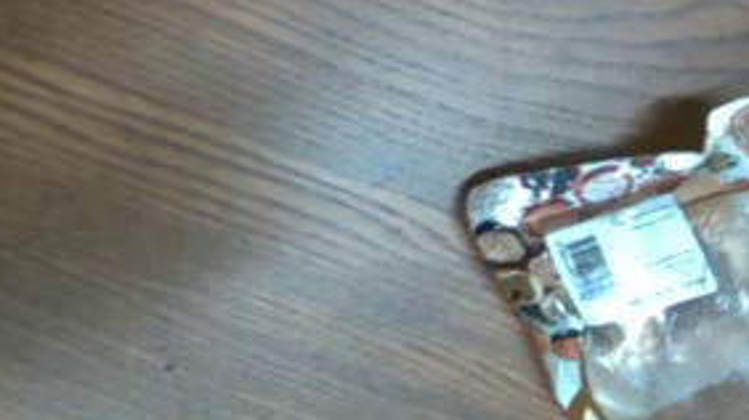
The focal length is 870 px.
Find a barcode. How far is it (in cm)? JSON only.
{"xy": [588, 264], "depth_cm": 32.2}
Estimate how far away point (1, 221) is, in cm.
33.7
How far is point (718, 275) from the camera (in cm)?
32.0
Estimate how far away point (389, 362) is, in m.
0.358
